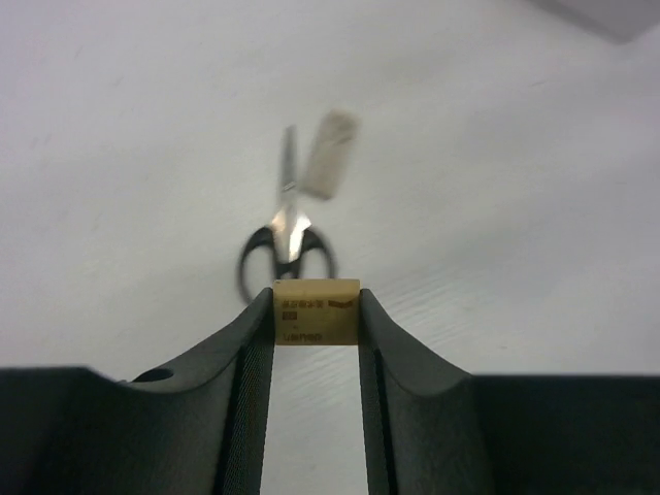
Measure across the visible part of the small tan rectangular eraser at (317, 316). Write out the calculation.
Actual size ≈ 2.3 cm
Edge pixels: (317, 279), (317, 344)
Size in pixels = 344 - 279 = 65 px
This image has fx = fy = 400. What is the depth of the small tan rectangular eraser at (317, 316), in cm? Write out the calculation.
Distance from the camera = focal length * actual size / size in pixels = 400 * 2.3 / 65 = 14.2 cm
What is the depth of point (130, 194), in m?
0.244
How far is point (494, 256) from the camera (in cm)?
28.9
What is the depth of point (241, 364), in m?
0.094
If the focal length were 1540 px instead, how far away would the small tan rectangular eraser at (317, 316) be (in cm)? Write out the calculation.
Distance from the camera = focal length * actual size / size in pixels = 1540 * 2.3 / 65 = 54.5 cm
